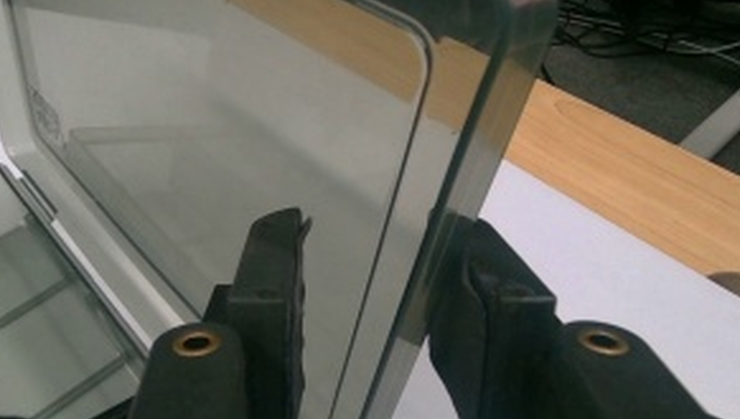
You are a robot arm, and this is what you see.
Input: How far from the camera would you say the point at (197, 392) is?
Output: Approx. 6 cm.
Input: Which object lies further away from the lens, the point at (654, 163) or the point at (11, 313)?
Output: The point at (654, 163).
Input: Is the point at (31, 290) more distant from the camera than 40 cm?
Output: No.
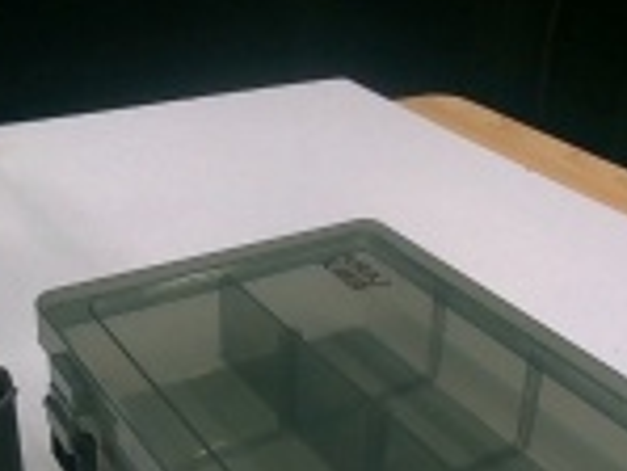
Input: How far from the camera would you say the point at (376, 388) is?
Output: Approx. 33 cm.
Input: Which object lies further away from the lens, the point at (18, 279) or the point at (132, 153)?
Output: The point at (132, 153).
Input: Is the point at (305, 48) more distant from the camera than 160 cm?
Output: No.
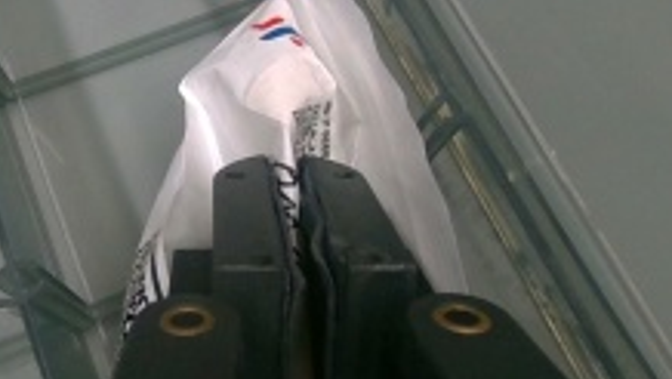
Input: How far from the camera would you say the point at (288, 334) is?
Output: Approx. 8 cm.
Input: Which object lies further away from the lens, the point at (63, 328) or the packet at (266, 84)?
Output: The point at (63, 328).
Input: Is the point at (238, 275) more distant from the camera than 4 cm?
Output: Yes.
